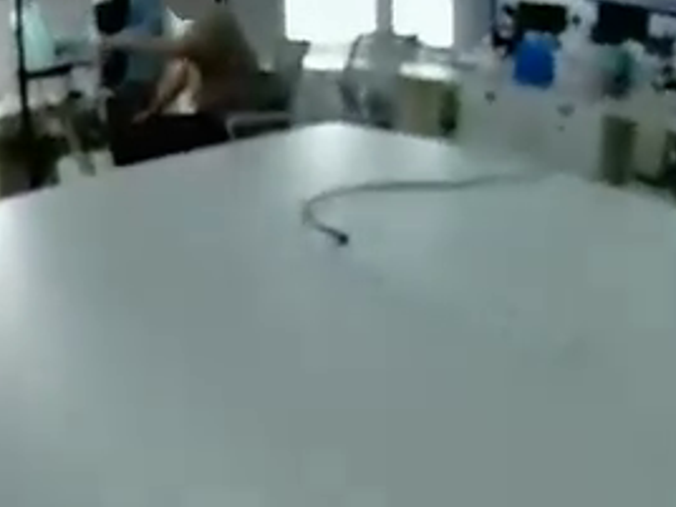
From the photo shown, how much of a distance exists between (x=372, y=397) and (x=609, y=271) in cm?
34.9

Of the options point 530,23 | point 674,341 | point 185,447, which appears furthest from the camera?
point 530,23

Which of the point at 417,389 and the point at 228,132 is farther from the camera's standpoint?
the point at 228,132

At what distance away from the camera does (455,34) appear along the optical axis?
209.39 inches

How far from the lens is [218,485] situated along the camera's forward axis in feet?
0.83

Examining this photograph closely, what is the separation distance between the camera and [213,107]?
2079 millimetres

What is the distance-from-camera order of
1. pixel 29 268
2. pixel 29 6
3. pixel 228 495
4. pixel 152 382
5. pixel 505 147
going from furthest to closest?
pixel 505 147, pixel 29 6, pixel 29 268, pixel 152 382, pixel 228 495

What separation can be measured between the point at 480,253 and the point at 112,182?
549 millimetres

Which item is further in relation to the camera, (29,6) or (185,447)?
(29,6)

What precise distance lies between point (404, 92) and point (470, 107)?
375 mm

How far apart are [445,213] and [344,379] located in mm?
368

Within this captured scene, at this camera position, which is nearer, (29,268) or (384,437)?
(384,437)

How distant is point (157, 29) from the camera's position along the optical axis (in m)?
2.10

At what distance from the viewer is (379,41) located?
3.00 meters

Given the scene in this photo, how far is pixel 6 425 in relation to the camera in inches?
10.65

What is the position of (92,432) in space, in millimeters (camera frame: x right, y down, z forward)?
(-142, 106, 277)

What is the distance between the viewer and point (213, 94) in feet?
6.76

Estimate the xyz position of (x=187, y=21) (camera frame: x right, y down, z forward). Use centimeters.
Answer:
(-57.1, -96.0, 197.1)

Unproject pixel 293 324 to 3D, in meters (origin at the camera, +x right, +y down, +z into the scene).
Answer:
(-0.033, 0.054, 0.406)

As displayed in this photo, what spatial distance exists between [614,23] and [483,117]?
2.86 m

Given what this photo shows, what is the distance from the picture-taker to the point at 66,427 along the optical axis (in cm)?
27.8

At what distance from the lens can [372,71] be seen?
2.68m

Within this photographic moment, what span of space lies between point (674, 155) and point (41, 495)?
3786mm
